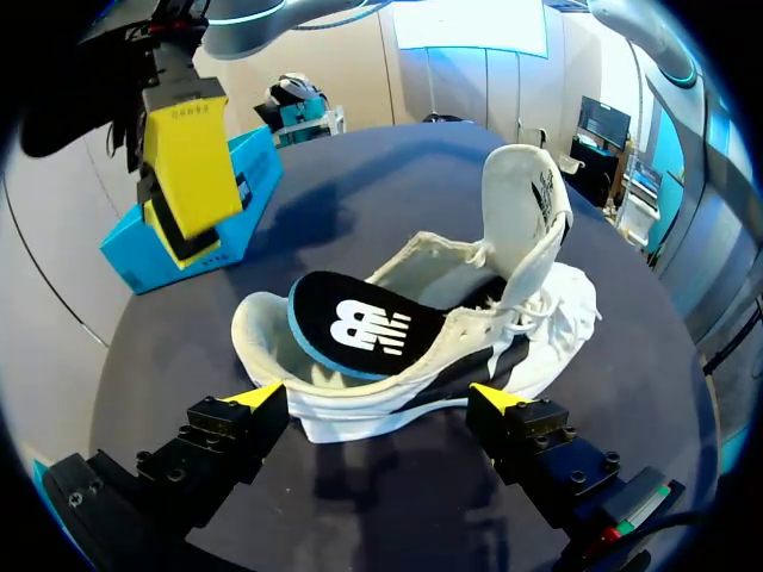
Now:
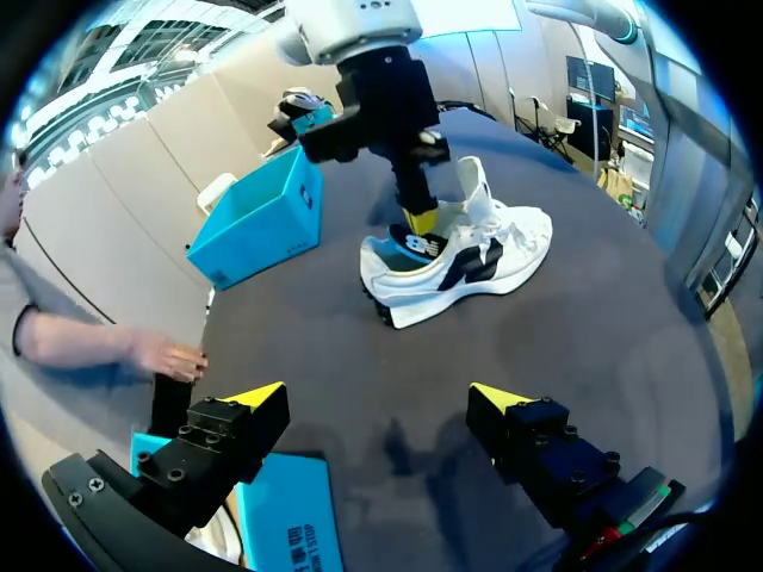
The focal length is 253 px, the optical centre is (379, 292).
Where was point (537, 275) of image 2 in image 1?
[556, 378]
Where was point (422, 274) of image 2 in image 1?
[364, 397]
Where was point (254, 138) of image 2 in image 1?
[240, 120]
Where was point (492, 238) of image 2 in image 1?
[520, 334]
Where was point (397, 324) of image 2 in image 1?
[313, 439]
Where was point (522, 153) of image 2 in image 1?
hidden
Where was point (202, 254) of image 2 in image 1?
[113, 247]
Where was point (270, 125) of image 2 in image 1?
[256, 108]
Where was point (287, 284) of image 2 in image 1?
[194, 311]
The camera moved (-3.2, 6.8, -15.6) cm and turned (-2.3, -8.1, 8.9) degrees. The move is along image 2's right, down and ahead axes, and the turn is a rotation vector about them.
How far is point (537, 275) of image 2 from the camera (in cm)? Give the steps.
In image 1: (556, 378)
Lens distortion: too large to triangulate
Depth by eye ≈ 31.1 cm
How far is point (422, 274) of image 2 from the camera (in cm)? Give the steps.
In image 1: (364, 397)
Lens distortion: too large to triangulate
Depth by eye ≈ 27.8 cm
